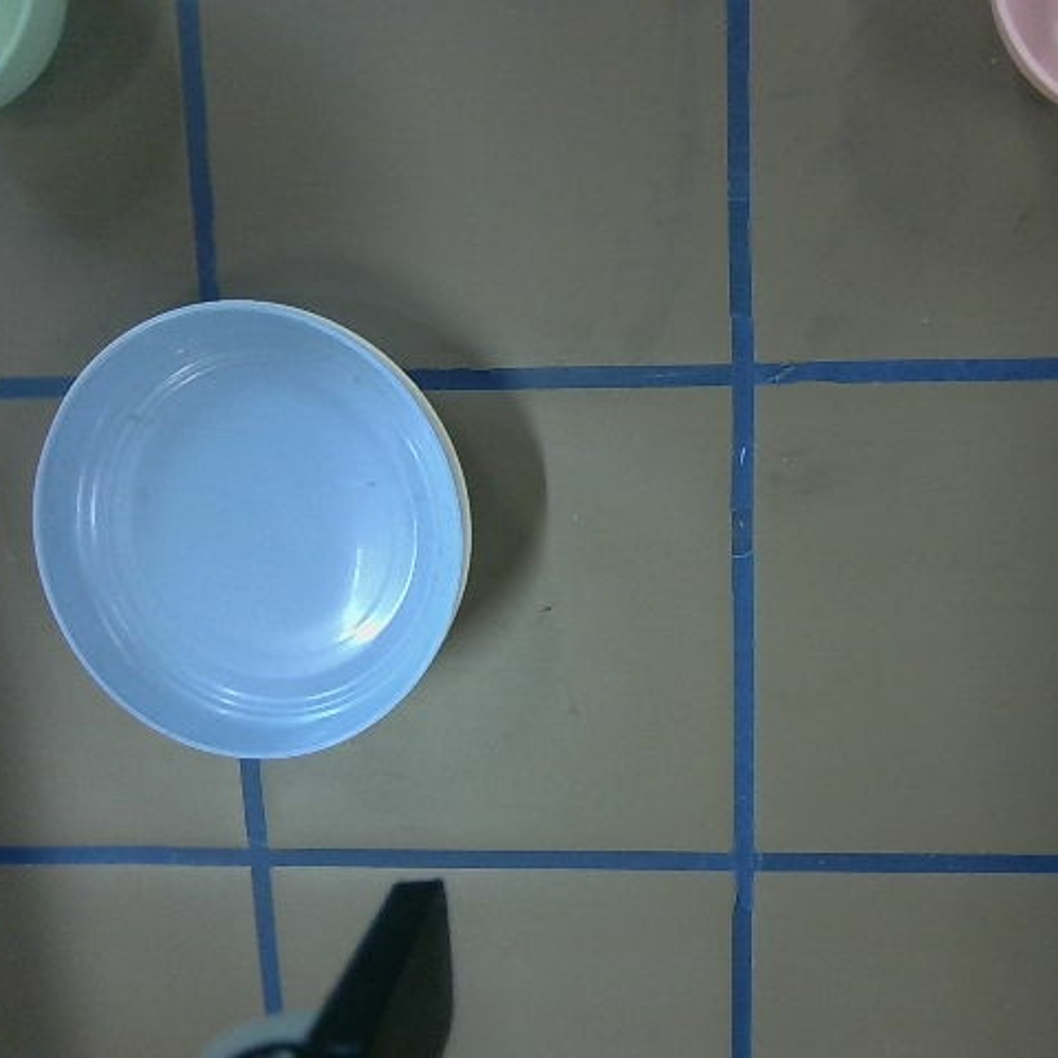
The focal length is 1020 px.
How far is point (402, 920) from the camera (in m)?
0.132
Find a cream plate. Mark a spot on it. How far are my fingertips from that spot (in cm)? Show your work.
Where the fingertips would meet: pixel (755, 901), depth ~ 16.0 cm
Cream plate: pixel (461, 560), depth ~ 44.6 cm
Ahead = object depth - fingertip depth = 44.6 - 16.0 = 28.6 cm
Right of the fingertips ~ -10.6 cm
Down from the fingertips ~ -4.6 cm
Straight-line distance = sqrt(ahead**2 + right**2 + down**2) = sqrt(28.6**2 + (-10.6)**2 + (-4.6)**2) = 30.8 cm
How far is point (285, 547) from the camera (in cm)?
48.0
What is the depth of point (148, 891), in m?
0.524
